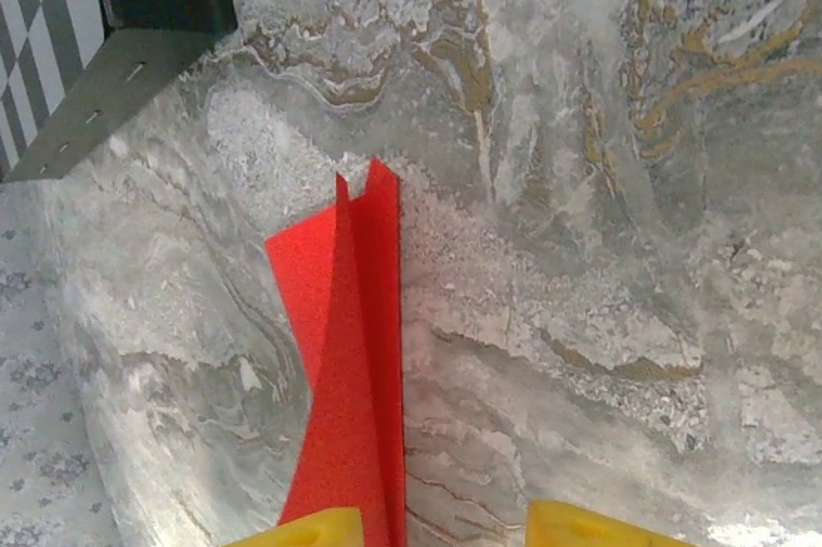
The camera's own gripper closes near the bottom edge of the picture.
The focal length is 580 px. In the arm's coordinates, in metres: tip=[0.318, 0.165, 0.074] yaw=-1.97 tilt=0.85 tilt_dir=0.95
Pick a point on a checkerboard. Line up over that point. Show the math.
Checkerboard: at (21, 60)
Spot straight below the gripper: (638, 417)
Error right in the picture: about -0.340 m
Error up in the picture: about 0.111 m
Picture right, in the arm's axes = (cos(yaw), sin(yaw)) = (cos(-1.97), sin(-1.97)) = (-0.389, -0.921)
Picture up, in the arm's axes = (-sin(yaw), cos(yaw)) = (0.921, -0.389)
Move = error right * picture right + error up * picture up = -0.340 * (-0.389, -0.921) + 0.111 * (0.921, -0.389) = (0.234, 0.270) m
Goal = tip + move = (0.318, 0.165) + (0.234, 0.270) = (0.552, 0.435) m
Length of the move = sqrt(0.234^2 + 0.270^2) = 0.357 m
Lined up already (within 0.02 m)? 0.357 >= 0.02, so no
